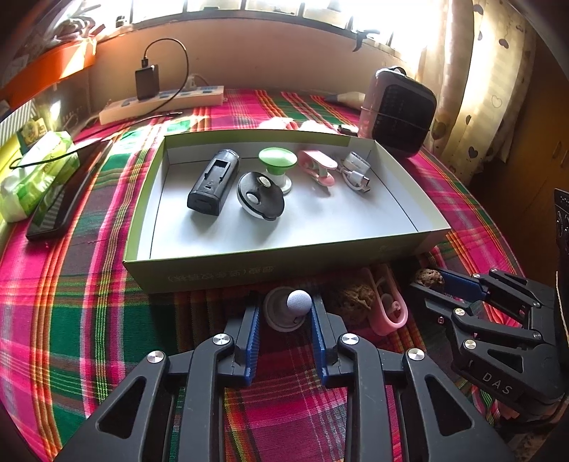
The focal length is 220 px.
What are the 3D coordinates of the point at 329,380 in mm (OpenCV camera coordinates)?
(16, 48, 64)

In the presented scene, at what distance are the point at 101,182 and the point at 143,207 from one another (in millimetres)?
120

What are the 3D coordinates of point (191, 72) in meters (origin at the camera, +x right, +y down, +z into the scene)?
(-0.219, -0.401, 0.370)

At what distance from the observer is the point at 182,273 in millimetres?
106

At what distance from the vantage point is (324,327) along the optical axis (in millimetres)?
86

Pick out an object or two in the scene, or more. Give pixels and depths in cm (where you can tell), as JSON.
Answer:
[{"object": "coiled white cable", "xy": [355, 170]}, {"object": "open box", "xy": [221, 273], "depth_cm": 11.4}, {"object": "plaid tablecloth", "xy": [71, 320]}, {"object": "black charger cradle", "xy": [213, 181], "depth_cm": 15.6}, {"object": "green-topped knob", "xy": [277, 165], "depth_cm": 16.6}, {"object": "small grey suction knob", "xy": [288, 307]}]

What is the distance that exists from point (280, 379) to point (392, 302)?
0.083 meters

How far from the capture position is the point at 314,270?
0.140m

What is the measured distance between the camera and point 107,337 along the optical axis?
0.092 metres

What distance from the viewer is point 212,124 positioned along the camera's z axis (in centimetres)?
26.6

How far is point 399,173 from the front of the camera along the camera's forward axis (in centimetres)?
20.6

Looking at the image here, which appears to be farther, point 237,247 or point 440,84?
point 440,84

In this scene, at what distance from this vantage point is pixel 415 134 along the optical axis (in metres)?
0.263

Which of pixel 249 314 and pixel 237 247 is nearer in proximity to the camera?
pixel 249 314

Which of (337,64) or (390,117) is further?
(337,64)

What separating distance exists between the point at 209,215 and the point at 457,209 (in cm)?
33.1

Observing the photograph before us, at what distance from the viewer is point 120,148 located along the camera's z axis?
0.693 ft

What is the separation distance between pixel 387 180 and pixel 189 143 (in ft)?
0.714
